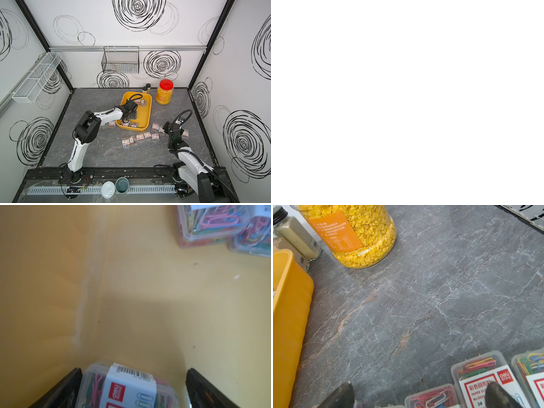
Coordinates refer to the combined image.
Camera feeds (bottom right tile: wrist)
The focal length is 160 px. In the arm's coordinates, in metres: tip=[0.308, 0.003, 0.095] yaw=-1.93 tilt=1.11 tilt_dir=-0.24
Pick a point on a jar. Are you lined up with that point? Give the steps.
Jar: pixel (349, 224)
Where the gripper would land if it went straight down: (437, 402)
Gap right in the image ≈ -0.111 m
Gap up in the image ≈ 0.214 m
Image right, in the arm's axes = (cos(yaw), sin(yaw)) = (cos(-1.93), sin(-1.93)) = (-0.352, -0.936)
Image up, in the arm's axes = (-sin(yaw), cos(yaw)) = (0.936, -0.352)
Move = gap right * image right + gap up * image up = -0.111 * (-0.352, -0.936) + 0.214 * (0.936, -0.352) = (0.239, 0.029) m
Goal = tip + move = (0.308, 0.003) + (0.239, 0.029) = (0.547, 0.032) m
Distance to move = sqrt(0.239^2 + 0.029^2) = 0.241 m
Lined up (within 0.02 m)? 0.241 >= 0.02, so no
